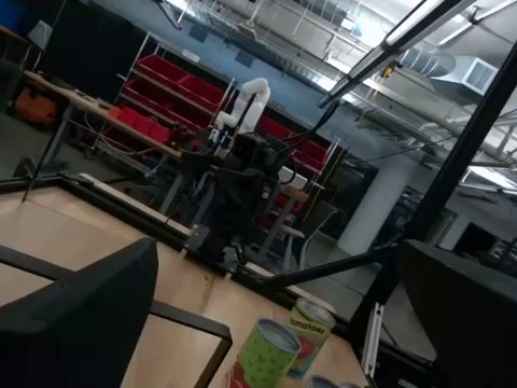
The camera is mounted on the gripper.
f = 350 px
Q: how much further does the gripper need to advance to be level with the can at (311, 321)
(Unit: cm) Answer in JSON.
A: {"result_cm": 31.6}
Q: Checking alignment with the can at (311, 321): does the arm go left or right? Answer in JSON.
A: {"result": "right"}
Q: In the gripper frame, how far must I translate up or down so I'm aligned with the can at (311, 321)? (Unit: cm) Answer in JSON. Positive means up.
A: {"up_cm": -28.6}
